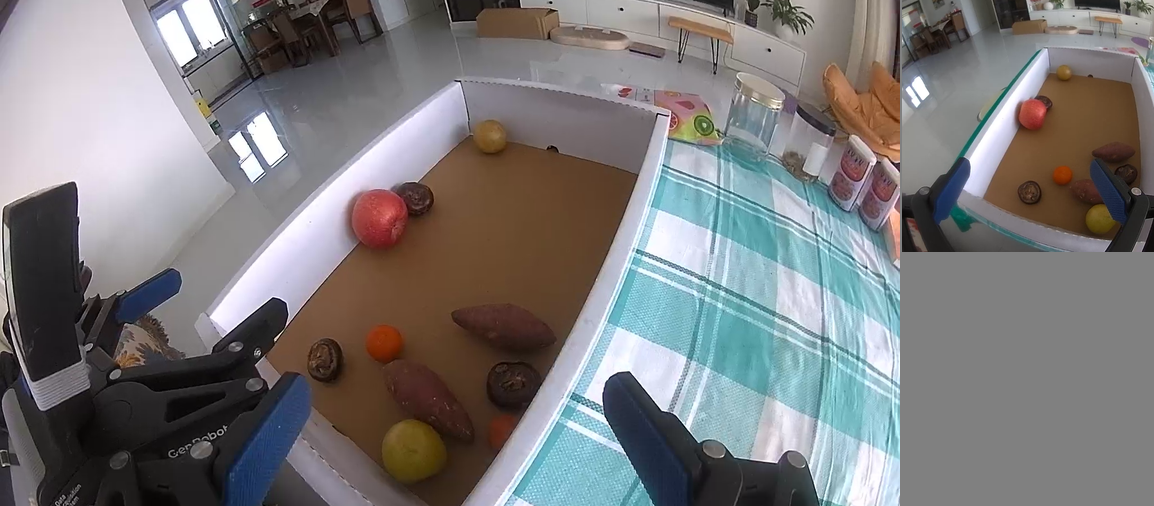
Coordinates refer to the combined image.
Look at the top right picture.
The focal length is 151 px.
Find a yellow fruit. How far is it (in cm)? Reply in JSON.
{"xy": [1099, 218], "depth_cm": 16.7}
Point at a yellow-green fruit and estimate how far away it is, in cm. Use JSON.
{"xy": [1063, 72], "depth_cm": 44.1}
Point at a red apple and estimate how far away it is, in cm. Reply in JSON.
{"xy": [1032, 113], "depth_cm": 31.1}
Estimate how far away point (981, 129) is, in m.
0.249
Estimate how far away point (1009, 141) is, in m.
0.323
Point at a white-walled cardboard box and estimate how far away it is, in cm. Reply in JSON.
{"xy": [992, 130], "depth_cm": 25.7}
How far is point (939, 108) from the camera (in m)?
1.528
